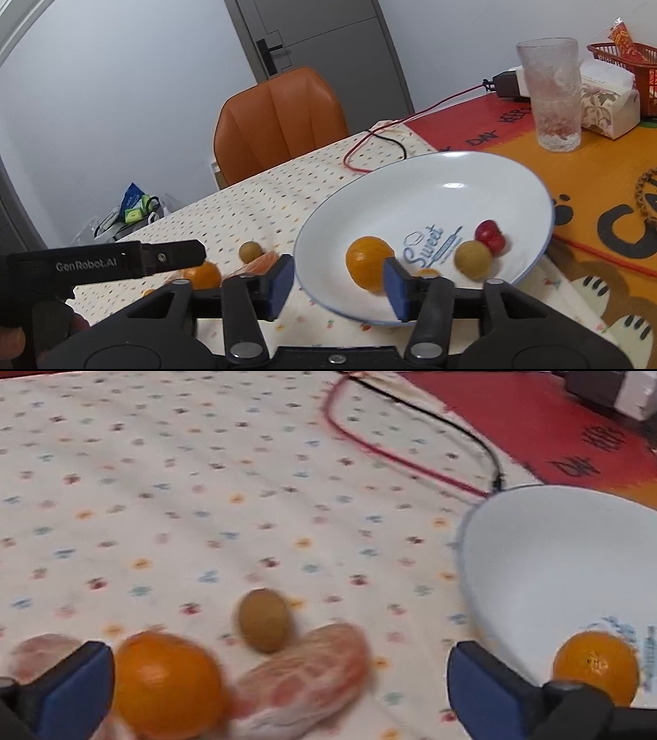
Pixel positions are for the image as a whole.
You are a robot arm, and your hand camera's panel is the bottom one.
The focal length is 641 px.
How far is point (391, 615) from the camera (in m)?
0.303
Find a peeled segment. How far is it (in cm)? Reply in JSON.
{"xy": [303, 682], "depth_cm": 23.1}
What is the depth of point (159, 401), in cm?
46.9
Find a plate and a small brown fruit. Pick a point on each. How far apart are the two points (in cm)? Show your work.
Plate: pixel (551, 528), depth ~ 34.7 cm
Small brown fruit: pixel (264, 618), depth ~ 26.5 cm
Gap across the image ~ 16.5 cm
Depth gap = 34.7 - 26.5 = 8.2 cm
Straight-line distance = sqrt(gap across the image**2 + depth gap**2) = sqrt(16.5**2 + 8.2**2) = 18.4 cm
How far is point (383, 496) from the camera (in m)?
0.396
